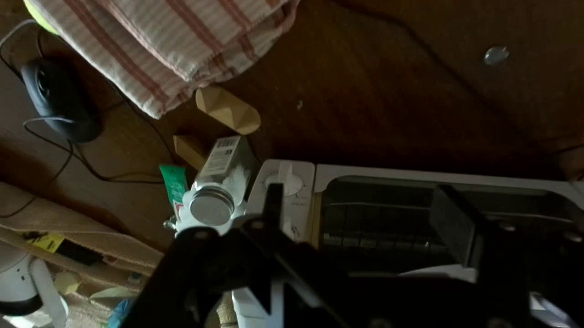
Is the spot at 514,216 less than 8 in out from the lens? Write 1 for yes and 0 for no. 0
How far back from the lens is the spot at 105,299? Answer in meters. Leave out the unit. 0.640
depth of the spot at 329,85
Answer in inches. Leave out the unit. 13.8
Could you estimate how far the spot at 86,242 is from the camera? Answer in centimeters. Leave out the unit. 52.8
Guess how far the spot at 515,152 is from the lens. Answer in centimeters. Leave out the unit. 37.8
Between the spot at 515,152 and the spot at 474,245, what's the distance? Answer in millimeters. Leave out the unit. 312
